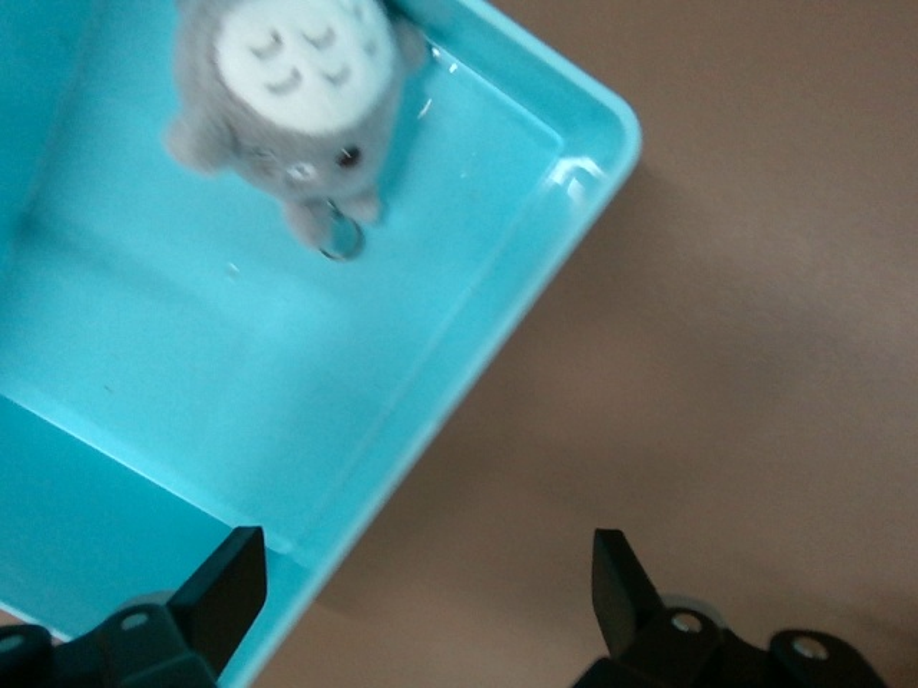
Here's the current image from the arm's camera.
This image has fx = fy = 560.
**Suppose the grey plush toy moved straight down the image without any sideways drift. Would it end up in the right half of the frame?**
No.

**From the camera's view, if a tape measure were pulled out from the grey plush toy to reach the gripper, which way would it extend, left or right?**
Right.

